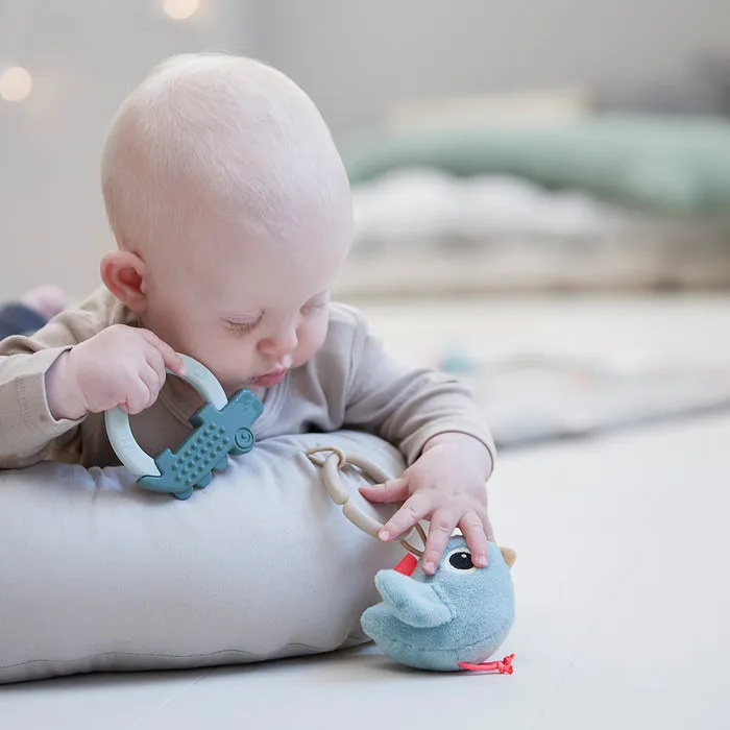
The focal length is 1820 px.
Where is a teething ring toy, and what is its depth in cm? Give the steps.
Position in the image: (198, 444)
Edge pixels: (129, 469), (259, 400)
Span in the image = sqrt((259 - 129)**2 + (469 - 400)**2) = 147 px
Real span ~ 8.4 cm
Distance from the camera = focal length * real span / span in the image = 1820 * 8.4 / 147 = 104.0 cm
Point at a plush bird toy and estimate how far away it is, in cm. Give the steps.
Position in the image: (435, 601)
Edge pixels: (310, 453), (500, 672)
Span in the image = sqrt((500 - 310)**2 + (672 - 453)**2) = 290 px
Real span ~ 16.0 cm
Distance from the camera = focal length * real span / span in the image = 1820 * 16.0 / 290 = 100.4 cm
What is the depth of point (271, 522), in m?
1.034
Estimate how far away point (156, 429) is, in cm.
108.9
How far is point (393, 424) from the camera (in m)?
1.175
